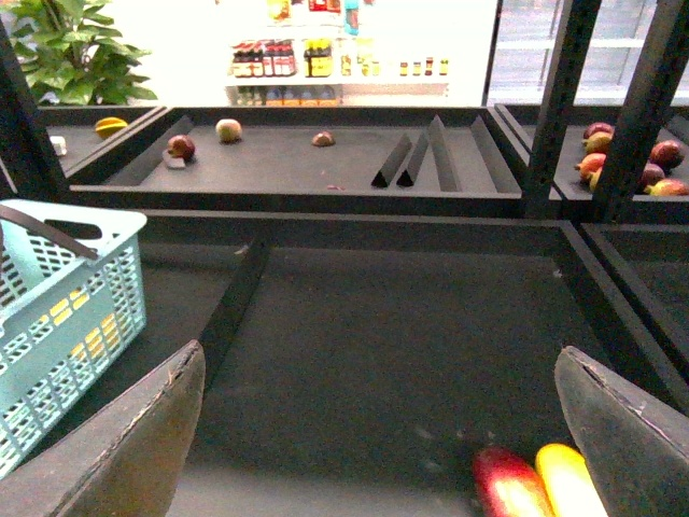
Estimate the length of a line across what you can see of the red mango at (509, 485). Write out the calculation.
Physical size ≈ 6.5 cm
Edge pixels: (478, 496), (538, 476)
Apparent size = √((538 - 478)² + (496 - 476)²) = 63 px
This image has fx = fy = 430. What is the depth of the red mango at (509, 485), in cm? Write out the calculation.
Distance from the camera = focal length · physical size / apparent size = 430 · 6.5 / 63 = 44.4 cm
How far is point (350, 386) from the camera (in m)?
0.594
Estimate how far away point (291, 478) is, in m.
0.484
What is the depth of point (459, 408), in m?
0.559
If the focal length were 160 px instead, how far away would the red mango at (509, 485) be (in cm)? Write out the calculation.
Distance from the camera = focal length · physical size / apparent size = 160 · 6.5 / 63 = 16.5 cm
